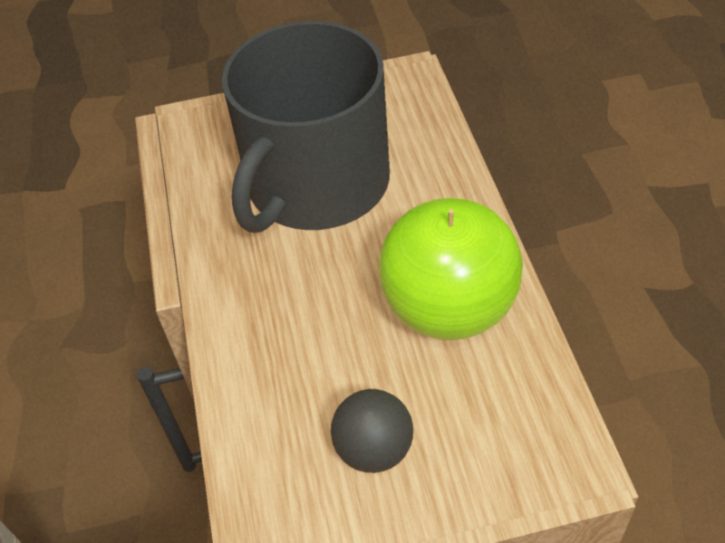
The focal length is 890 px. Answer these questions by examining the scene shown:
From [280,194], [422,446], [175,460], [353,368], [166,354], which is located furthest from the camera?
[166,354]

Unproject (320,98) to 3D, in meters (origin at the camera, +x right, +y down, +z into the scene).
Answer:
(-0.027, -0.110, 0.568)

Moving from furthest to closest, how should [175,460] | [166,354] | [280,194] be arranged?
[166,354] → [175,460] → [280,194]

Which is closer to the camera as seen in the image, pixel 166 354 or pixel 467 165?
pixel 467 165

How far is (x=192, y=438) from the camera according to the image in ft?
2.741

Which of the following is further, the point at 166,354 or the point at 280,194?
the point at 166,354

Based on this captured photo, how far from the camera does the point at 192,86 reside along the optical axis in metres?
1.153

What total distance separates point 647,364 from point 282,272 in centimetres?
47.1

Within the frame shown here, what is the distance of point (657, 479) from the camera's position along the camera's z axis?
780 mm

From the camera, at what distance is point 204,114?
60.7cm

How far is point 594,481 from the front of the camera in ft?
1.395

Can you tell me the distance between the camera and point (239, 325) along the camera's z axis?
49.6cm

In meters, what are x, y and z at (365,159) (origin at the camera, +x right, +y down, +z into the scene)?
(0.002, -0.064, 0.508)

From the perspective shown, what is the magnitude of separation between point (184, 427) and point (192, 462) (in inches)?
5.90

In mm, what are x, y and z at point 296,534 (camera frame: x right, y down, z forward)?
(-31, 123, 419)

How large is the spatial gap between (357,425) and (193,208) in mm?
208

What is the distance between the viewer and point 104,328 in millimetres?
922

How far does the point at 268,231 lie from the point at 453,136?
0.138 m

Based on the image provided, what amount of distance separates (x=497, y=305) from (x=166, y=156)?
0.848 ft

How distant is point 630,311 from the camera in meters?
0.891

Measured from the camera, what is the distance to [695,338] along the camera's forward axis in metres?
0.867

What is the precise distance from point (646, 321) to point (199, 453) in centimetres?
45.7
